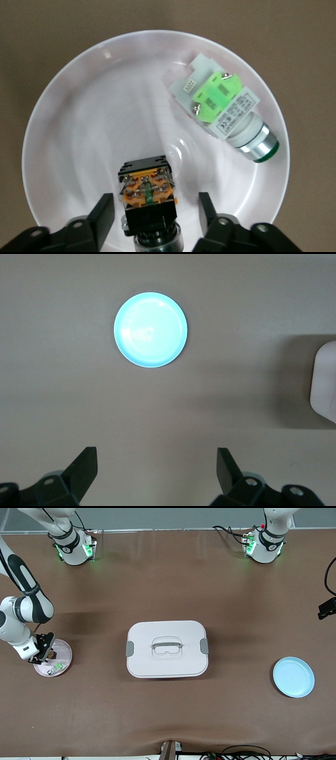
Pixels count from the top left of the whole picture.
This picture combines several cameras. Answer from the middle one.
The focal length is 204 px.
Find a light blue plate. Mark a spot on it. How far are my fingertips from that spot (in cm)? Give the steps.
Where the fingertips would meet: pixel (156, 459), depth ≈ 16.4 cm
Light blue plate: pixel (151, 329), depth ≈ 52.3 cm
Ahead = object depth − fingertip depth = 52.3 − 16.4 = 35.9 cm
Right of the fingertips ≈ -3.6 cm
Down from the fingertips ≈ -19.8 cm
Total distance = √(ahead² + right² + down²) = √(35.9² + (-3.6)² + (-19.8)²) = 41.2 cm
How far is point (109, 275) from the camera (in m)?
0.507
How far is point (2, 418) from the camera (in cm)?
57.2
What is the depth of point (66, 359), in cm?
54.3
